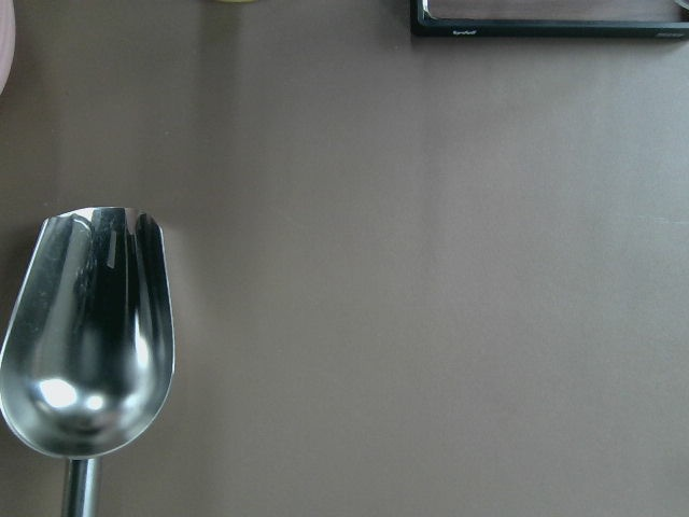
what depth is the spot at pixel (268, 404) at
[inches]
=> 12.9 inches.
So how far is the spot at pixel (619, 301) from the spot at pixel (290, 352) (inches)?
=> 9.1 inches.
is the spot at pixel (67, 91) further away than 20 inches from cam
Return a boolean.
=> False
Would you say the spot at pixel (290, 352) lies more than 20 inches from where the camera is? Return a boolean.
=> False
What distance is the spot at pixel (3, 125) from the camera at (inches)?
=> 12.4 inches.
